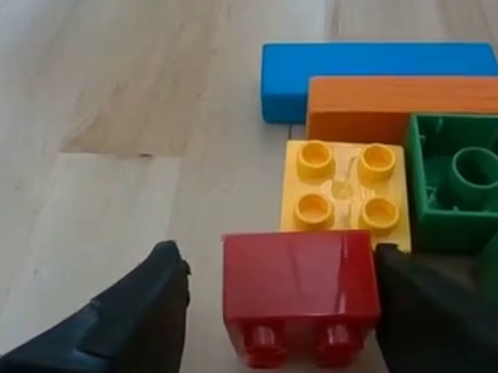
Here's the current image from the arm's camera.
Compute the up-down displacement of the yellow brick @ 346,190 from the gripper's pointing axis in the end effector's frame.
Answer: up by 0.5 inches
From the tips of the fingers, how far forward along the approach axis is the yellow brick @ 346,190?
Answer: 0.6 inches
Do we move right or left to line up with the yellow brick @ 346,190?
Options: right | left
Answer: right
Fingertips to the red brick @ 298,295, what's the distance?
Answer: 0.8 inches
